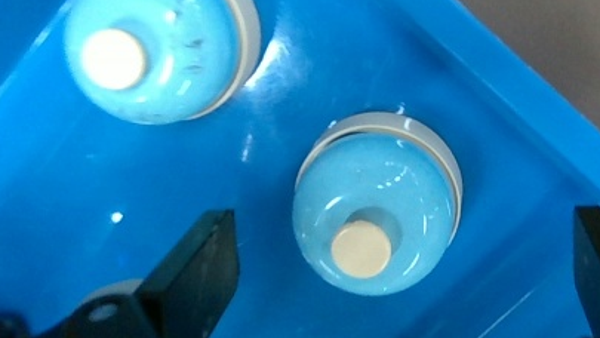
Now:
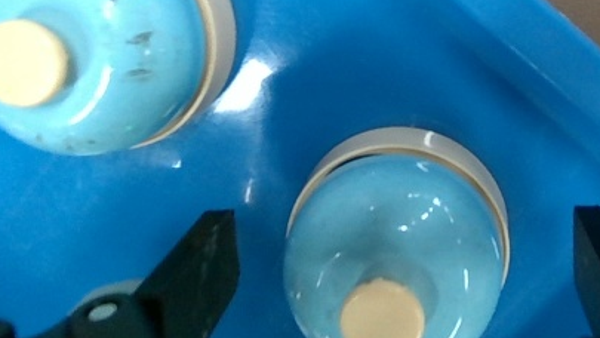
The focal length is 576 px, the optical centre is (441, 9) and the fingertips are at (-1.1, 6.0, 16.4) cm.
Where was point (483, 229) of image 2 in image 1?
[439, 190]
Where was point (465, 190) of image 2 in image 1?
[428, 162]
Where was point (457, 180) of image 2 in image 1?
[422, 154]
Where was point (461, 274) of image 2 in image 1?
[421, 221]
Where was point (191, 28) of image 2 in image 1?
[230, 35]
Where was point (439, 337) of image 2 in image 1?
[402, 264]
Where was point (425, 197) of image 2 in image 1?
[398, 166]
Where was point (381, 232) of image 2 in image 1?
[364, 189]
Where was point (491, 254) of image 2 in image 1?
[444, 208]
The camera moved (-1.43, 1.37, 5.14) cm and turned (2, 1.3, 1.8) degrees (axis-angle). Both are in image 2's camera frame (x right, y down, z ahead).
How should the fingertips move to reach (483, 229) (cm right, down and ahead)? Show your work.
Match in image 1: (439, 190)
Lens distortion: small
Without the rotation = (439, 190) rotated by (-2, -1.3, -1.8) degrees = (432, 213)
Shift in x = 432 - 483 = -51 px
Pixels from centre = 432 - 441 = -9 px
Depth = (focal length * move right - pixels from centre * move ahead) / shift = (576 * (-1.43) - (-9) * 5.14) / (-51) = (-823.68 - (-46.26)) / (-51) = -777.42 / (-51) = 15.2 cm
Right of the camera = (x - centre x) * depth / focal length = (483 - 441) * 15.2 / 576 = 1.1 cm
Down from the camera = (y - centre y) * depth / focal length = (229 - 9) * 15.2 / 576 = 5.8 cm
From the fingertips = (right, down, depth) - fingertips = (1.1, 5.8, 15.2) - (-1.1, 6.0, 16.4) = (2.2, -0.2, -1.2) cm
Is that point where the fingertips would close? maybe
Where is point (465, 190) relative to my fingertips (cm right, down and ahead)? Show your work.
Match in image 1: (428, 162)
Lens distortion: small
Without the rotation = (428, 162) rotated by (-2, -1.3, -1.8) degrees = (420, 184)
Shift in x = 420 - 465 = -45 px
Pixels from centre = 420 - 441 = -21 px
Depth = (focal length * move right - pixels from centre * move ahead) / shift = (576 * (-1.43) - (-21) * 5.14) / (-45) = (-823.68 - (-107.94)) / (-45) = -715.74 / (-45) = 15.9 cm
Right of the camera = (x - centre x) * depth / focal length = (465 - 441) * 15.9 / 576 = 0.7 cm
Down from the camera = (y - centre y) * depth / focal length = (190 - 9) * 15.9 / 576 = 5.0 cm
From the fingertips = (right, down, depth) - fingertips = (0.7, 5.0, 15.9) - (-1.1, 6.0, 16.4) = (1.8, -1.0, -0.5) cm
Is that point where the fingertips would close? yes
